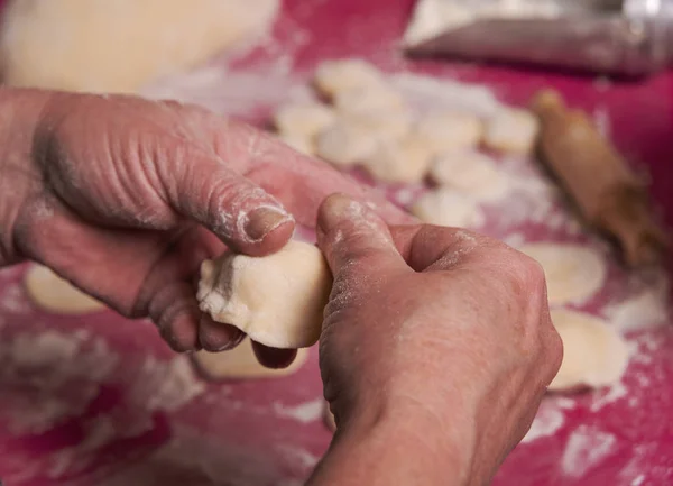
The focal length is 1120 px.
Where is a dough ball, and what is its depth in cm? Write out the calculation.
Location: (269, 294)
Endpoints: (199, 289), (328, 299)
Size in the image = √((328 − 199)² + (299 − 289)²) = 129 px
Actual size ≈ 6.2 cm
Depth = focal length × actual size / size in the image = 1120 × 6.2 / 129 = 53.8 cm
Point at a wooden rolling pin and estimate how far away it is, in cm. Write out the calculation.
Location: (599, 180)
Endpoints: (536, 94), (657, 260)
Size in the image = √((657 − 536)² + (260 − 94)²) = 205 px
Actual size ≈ 15.1 cm
Depth = focal length × actual size / size in the image = 1120 × 15.1 / 205 = 82.5 cm
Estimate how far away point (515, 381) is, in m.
0.46
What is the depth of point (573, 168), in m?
0.84
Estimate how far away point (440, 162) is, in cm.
88.6
